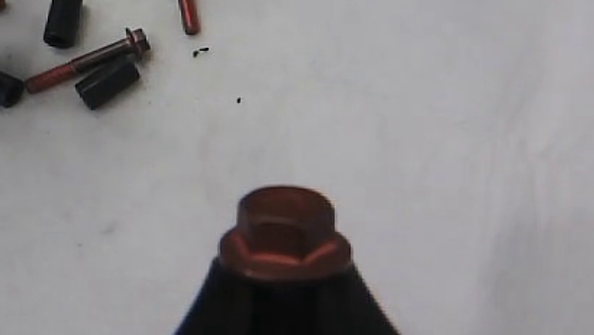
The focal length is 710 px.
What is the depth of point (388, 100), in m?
0.408
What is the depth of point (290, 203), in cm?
10.6
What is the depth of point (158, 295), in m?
0.359
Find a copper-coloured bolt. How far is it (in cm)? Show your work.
Location: (135, 44)
Opposite edges: (26, 80), (147, 39)
Size in the image = sqrt((147 - 26)^2 + (80 - 39)^2) = 128 px
Physical size ≈ 7.2 cm
Distance = focal length * physical size / size in the image = 710 * 7.2 / 128 = 39.9 cm
